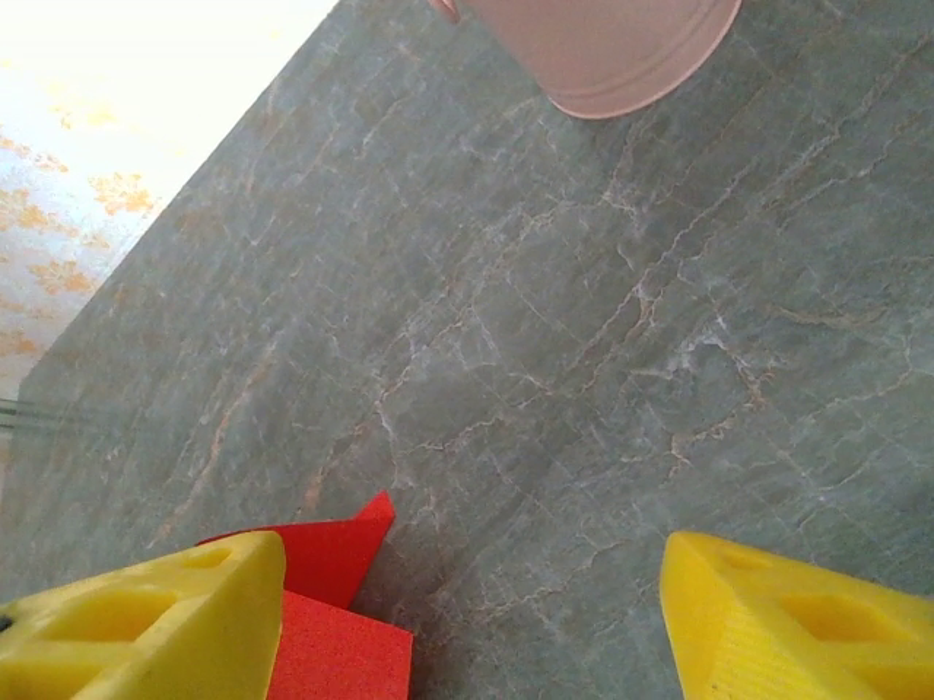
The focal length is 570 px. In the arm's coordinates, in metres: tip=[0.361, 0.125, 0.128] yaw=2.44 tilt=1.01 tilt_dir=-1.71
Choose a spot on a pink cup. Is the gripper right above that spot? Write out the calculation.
Pink cup: at (604, 57)
Going straight down, the gripper lands at: (710, 553)
Offset right in the picture ≈ -0.003 m
Offset up in the picture ≈ 0.171 m
Picture right, in the arm's axes = (cos(yaw), sin(yaw)) = (cos(2.44), sin(2.44)) = (-0.764, 0.645)
Picture up, in the arm's axes = (-sin(yaw), cos(yaw)) = (-0.645, -0.764)
Move = offset right × picture right + offset up × picture up = -0.003 × (-0.764, 0.645) + 0.171 × (-0.645, -0.764) = (-0.108, -0.133) m
Goal = tip + move = (0.361, 0.125) + (-0.108, -0.133) = (0.253, -0.008) m
Length of the move = √((-0.108)² + (-0.133)²) = 0.171 m
Lined up (within 0.02 m)? 0.171 ≥ 0.02, so no
